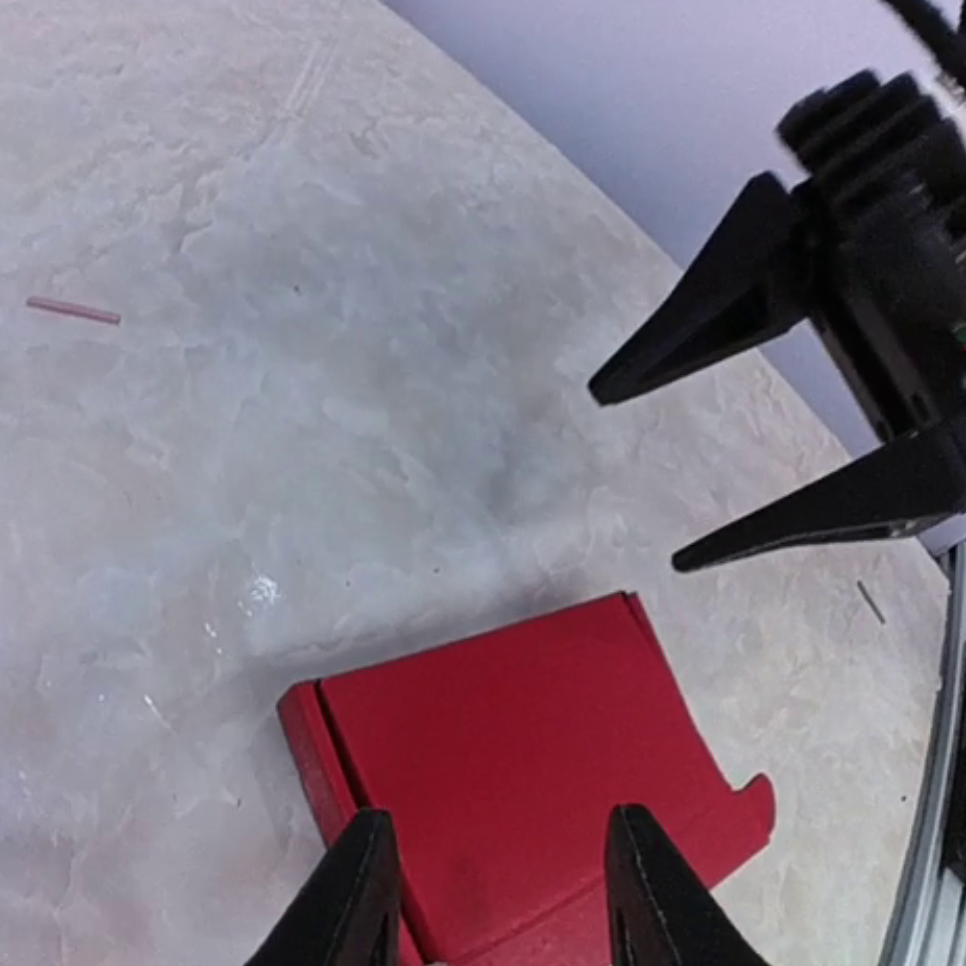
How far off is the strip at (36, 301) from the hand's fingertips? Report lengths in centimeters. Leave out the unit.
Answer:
23.3
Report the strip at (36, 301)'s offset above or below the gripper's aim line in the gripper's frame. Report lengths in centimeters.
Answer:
4.3 up
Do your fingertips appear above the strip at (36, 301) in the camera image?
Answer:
no
